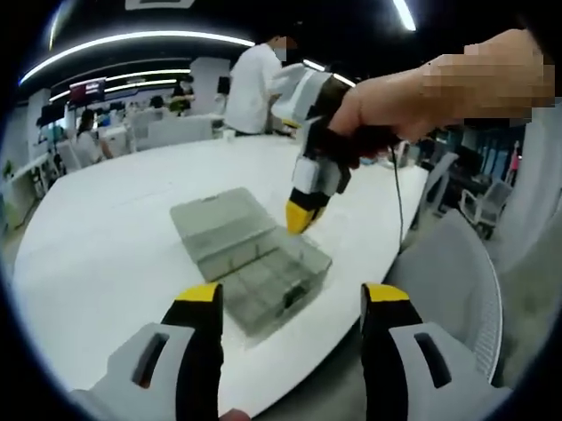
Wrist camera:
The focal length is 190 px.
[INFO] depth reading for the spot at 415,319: 6.3 centimeters
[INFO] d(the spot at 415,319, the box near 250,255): 27.0 centimeters
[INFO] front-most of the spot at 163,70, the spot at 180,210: the spot at 180,210
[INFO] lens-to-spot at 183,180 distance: 56.1 centimeters
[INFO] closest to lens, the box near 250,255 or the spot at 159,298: the spot at 159,298
